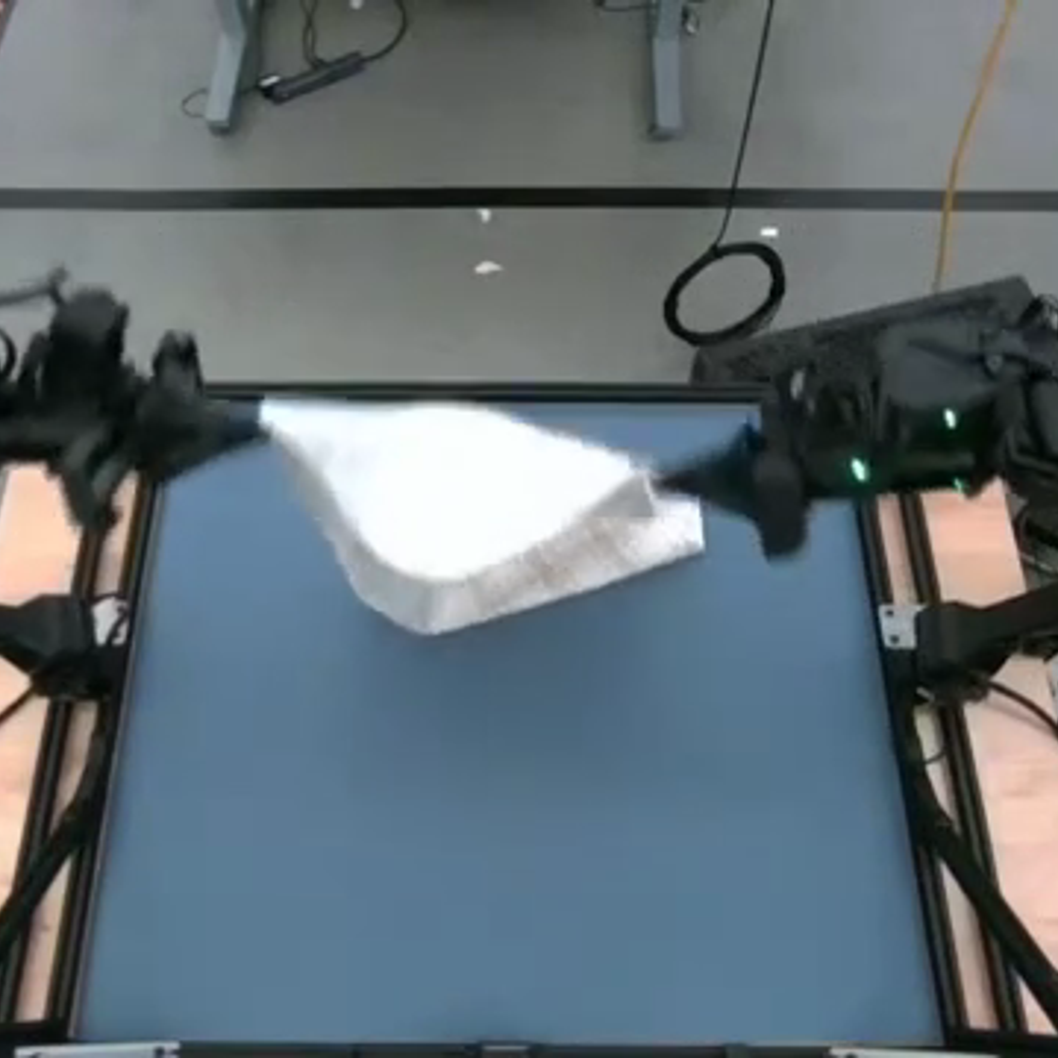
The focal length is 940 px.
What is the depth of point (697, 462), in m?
0.65
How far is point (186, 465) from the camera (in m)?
0.59
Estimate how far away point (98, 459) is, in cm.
55.7
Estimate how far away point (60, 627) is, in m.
0.91
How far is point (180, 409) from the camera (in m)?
0.59
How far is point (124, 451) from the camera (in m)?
0.57
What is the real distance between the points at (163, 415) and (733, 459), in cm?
36.5
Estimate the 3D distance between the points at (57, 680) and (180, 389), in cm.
46.5
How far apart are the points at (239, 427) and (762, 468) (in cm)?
32.1
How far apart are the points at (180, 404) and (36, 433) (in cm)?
8.8
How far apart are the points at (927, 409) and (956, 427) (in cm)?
2.4
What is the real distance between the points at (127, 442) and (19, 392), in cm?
8.4
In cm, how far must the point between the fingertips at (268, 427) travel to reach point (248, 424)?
1.4
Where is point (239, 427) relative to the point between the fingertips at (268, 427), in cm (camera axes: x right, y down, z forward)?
-1.7, 0.1, -0.8
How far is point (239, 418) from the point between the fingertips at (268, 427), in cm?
1.9
